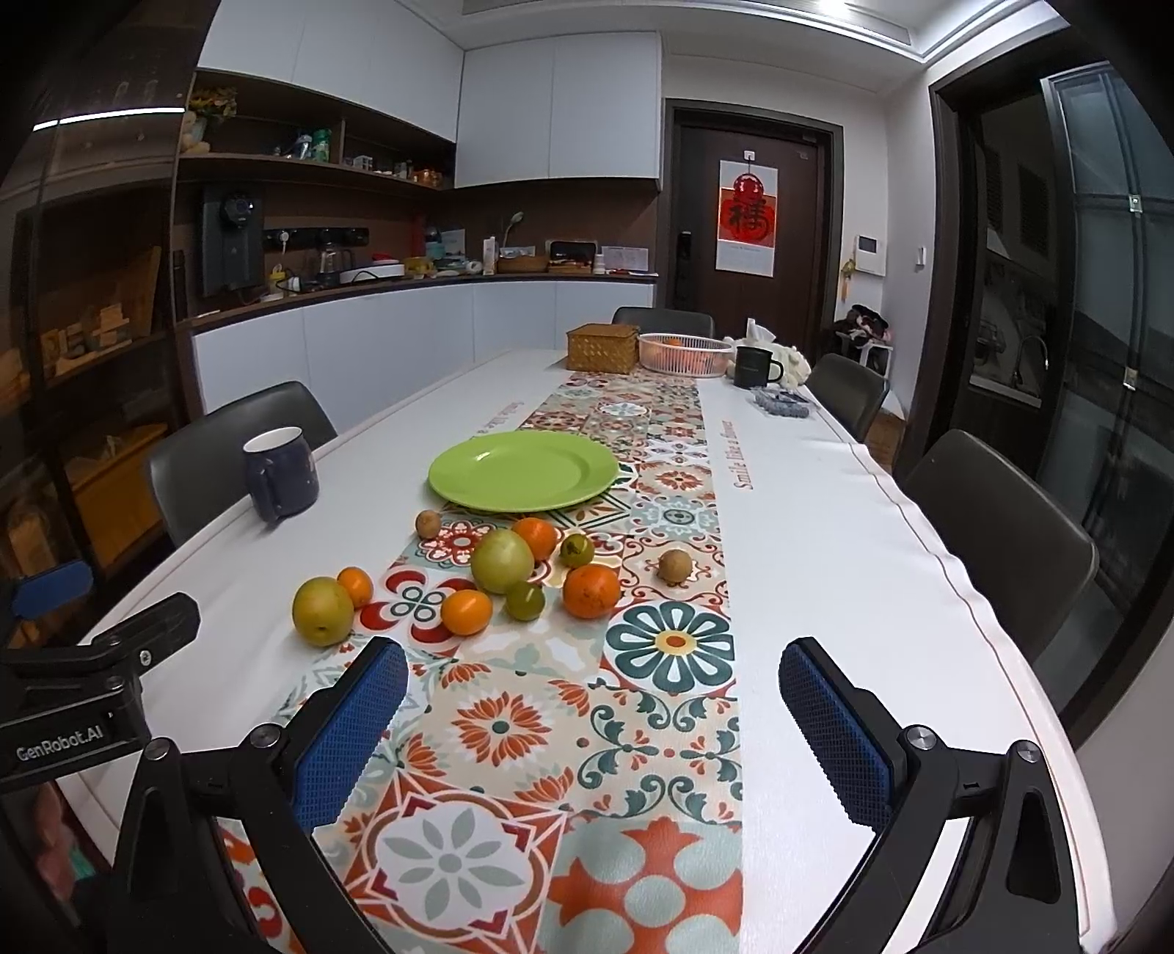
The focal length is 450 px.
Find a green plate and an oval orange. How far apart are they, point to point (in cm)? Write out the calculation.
Green plate: pixel (511, 472), depth: about 53.9 cm
Oval orange: pixel (588, 588), depth: about 31.3 cm
Difference across the image: about 13.7 cm
Depth difference = 53.9 - 31.3 = 22.6 cm
Total distance = sqrt(difference across the image^2 + depth difference^2) = sqrt(13.7^2 + 22.6^2) = 26.4 cm
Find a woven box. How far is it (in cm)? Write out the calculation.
Position in the image: (593, 346)
Edges: (568, 347), (637, 349)
Size in the image = sqrt((637 - 568)^2 + (349 - 347)^2) = 69 px
True size: about 17.1 cm
Depth = focal length * true size / size in the image = 450 * 17.1 / 69 = 111.5 cm
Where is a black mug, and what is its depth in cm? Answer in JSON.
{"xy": [279, 461], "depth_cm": 40.6}
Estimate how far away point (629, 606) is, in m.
0.34
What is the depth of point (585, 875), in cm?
16.3
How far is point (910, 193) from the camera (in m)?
1.40
